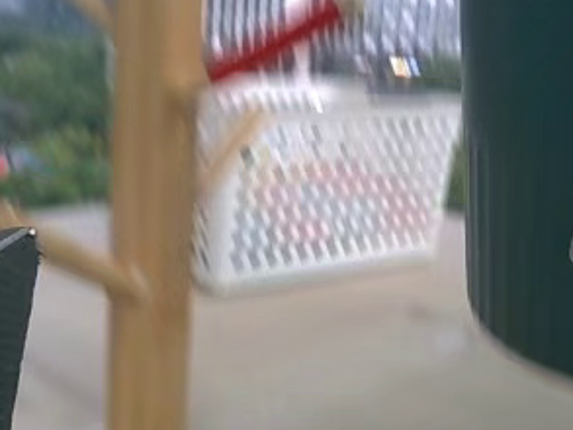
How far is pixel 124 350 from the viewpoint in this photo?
0.252 metres

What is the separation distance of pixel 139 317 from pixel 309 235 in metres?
0.359

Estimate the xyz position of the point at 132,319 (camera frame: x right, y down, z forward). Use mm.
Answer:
(-50, 34, 246)

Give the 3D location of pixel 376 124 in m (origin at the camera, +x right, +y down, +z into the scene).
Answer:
(0.068, -0.070, 0.597)

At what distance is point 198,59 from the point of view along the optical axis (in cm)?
22.3

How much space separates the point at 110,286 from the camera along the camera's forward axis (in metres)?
0.231

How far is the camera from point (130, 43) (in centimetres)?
22.1

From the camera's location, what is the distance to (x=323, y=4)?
0.651 feet

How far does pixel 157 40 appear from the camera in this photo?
0.713 ft

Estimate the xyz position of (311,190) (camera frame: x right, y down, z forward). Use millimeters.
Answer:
(18, -18, 583)

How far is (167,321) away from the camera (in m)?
0.247

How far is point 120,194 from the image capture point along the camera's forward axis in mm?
239

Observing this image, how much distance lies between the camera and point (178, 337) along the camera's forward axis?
0.825ft
